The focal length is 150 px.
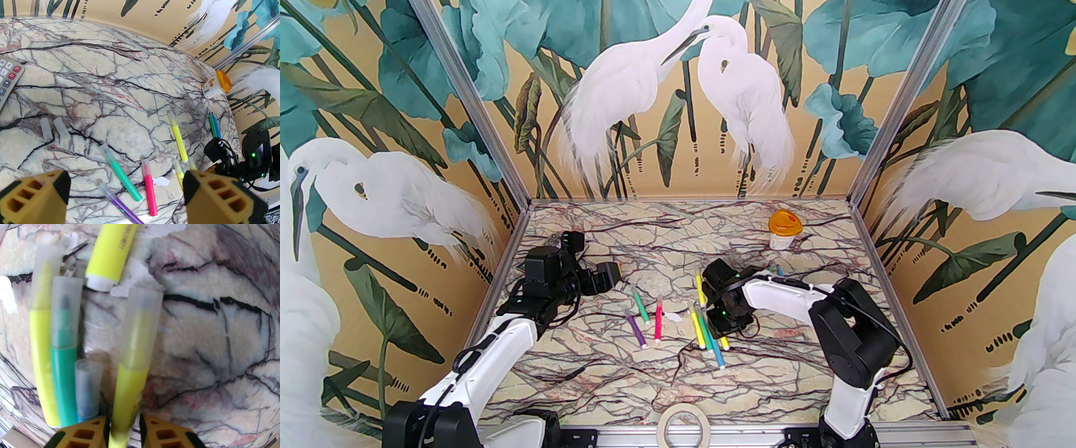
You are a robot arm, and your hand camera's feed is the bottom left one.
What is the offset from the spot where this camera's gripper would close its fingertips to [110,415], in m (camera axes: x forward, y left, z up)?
(0.004, 0.013, -0.007)

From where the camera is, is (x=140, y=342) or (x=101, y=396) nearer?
(x=140, y=342)

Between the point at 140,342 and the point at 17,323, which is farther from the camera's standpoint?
the point at 17,323

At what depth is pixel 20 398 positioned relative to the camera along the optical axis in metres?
0.111

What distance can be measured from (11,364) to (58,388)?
68 millimetres

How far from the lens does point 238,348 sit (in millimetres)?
67

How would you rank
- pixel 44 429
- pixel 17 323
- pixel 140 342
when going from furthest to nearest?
pixel 44 429 → pixel 17 323 → pixel 140 342

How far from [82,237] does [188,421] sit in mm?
138

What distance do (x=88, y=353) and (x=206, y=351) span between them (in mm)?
67

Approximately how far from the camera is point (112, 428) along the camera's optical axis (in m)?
0.081

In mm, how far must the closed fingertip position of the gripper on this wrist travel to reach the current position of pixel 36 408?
94

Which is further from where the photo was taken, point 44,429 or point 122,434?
point 44,429

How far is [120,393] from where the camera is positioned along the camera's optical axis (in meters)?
0.070

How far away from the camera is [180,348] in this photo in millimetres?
73

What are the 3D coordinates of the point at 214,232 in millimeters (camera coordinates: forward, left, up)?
(51, -48, 57)

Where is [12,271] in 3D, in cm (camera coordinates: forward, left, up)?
(7.3, 8.4, 4.9)

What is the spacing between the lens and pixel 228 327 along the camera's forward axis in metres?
0.065

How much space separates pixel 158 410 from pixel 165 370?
0.032 meters

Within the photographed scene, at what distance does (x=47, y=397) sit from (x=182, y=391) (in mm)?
87

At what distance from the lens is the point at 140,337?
0.201 feet

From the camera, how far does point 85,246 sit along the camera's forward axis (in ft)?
0.210

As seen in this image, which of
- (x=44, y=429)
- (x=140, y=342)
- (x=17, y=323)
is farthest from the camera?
(x=44, y=429)

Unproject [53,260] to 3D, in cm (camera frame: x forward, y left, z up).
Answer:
(6.2, 3.8, 4.1)

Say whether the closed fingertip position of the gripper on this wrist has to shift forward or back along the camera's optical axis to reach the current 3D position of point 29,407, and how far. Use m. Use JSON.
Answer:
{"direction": "forward", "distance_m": 0.023}

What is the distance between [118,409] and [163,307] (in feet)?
0.190

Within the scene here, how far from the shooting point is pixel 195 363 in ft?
0.243

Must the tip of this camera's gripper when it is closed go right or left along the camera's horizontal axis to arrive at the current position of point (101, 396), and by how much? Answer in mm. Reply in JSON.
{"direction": "left", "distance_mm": 18}
